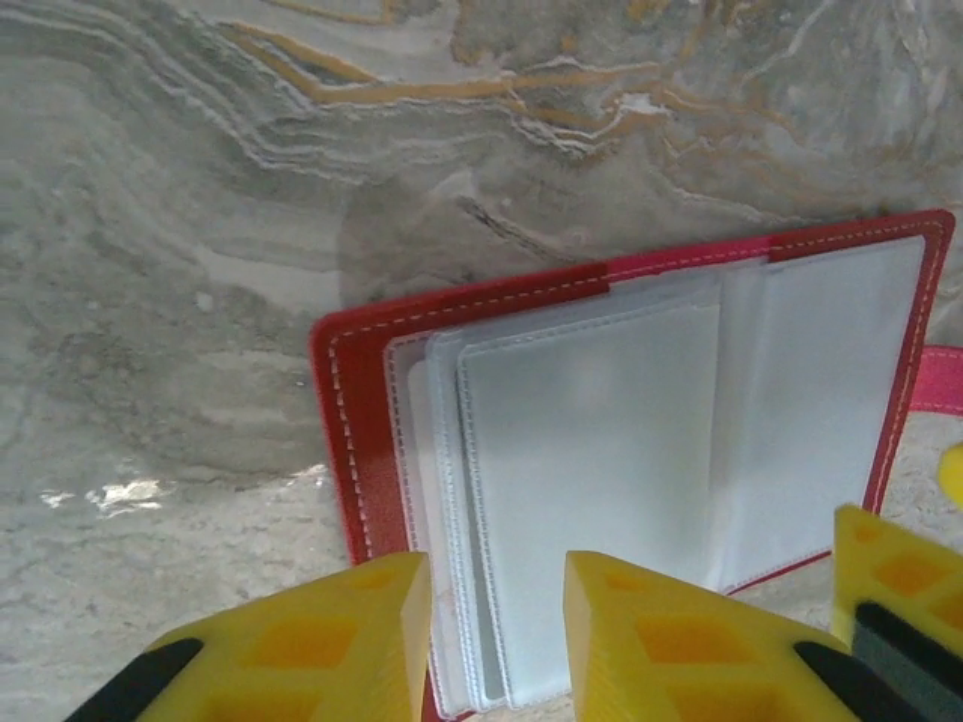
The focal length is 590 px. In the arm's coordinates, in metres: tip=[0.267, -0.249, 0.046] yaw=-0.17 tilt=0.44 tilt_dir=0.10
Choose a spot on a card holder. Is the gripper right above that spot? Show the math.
Card holder: at (354, 436)
Spot straight below the gripper: (445, 506)
Gap right in the image ≈ -0.016 m
Gap up in the image ≈ 0.018 m
Image right, in the arm's axes = (cos(yaw), sin(yaw)) = (cos(-0.17), sin(-0.17)) = (0.986, -0.169)
Image up, in the arm's axes = (-sin(yaw), cos(yaw)) = (0.169, 0.986)
Move = gap right · image right + gap up · image up = -0.016 · (0.986, -0.169) + 0.018 · (0.169, 0.986) = (-0.013, 0.020) m
New position = tip + move = (0.267, -0.249) + (-0.013, 0.020) = (0.254, -0.229) m
Length of the move = √((-0.013)² + 0.020²) = 0.024 m
Lined up (within 0.02 m)? 0.024 ≥ 0.02, so no
